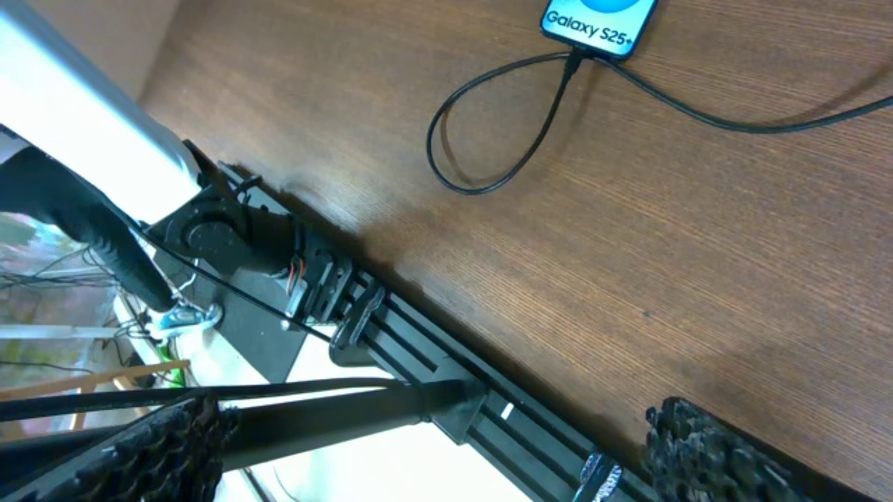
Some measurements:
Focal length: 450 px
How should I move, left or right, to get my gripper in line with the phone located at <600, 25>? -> The phone located at <600, 25> is positioned to the gripper's right.
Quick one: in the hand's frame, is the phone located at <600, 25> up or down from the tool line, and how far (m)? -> The up/down offset of the phone located at <600, 25> from the tool axis, in the gripper frame, is 0.085 meters up.
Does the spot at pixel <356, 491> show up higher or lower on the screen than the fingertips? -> The spot at pixel <356, 491> is lower in the image.
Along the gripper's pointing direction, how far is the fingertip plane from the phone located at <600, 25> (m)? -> Ignoring sideways offset, the phone located at <600, 25> is ahead of the fingertips along the gripper's pointing direction by 0.317 meters.
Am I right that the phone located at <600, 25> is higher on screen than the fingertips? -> Yes.
